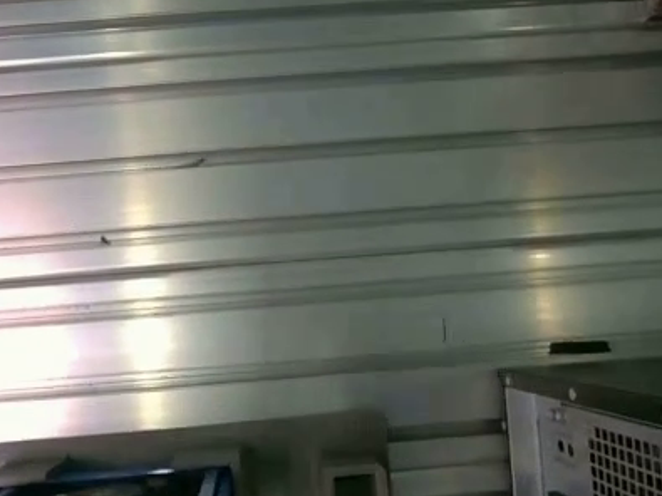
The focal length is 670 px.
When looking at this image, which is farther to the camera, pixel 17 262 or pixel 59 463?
pixel 17 262

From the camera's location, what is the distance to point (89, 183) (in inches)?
14.18

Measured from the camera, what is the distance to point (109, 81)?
0.368 meters

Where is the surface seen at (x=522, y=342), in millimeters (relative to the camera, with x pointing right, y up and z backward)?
(105, -53, -378)

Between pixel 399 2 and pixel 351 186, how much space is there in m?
0.109

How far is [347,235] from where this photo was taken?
1.226 feet

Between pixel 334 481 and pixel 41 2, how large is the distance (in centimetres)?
30.5

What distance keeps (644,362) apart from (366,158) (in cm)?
18.2

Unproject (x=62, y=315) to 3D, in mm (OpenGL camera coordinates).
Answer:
(-147, -37, -351)

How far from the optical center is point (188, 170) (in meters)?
0.367

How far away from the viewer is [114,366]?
13.81 inches

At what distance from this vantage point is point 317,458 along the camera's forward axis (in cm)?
35.2

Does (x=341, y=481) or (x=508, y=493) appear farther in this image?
(x=508, y=493)

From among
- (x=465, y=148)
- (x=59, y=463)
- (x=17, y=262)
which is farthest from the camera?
(x=465, y=148)

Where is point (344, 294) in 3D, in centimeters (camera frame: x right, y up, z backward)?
(0.7, -2.6, -37.0)

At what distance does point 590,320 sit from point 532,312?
0.111 ft

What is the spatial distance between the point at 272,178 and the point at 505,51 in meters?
0.151

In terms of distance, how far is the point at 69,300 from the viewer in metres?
0.352

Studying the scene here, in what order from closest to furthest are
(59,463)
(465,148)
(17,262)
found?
(59,463)
(17,262)
(465,148)

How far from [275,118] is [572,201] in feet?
0.568

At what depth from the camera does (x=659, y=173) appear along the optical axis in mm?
398

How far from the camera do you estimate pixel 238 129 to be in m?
0.373

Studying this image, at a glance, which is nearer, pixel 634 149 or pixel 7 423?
pixel 7 423
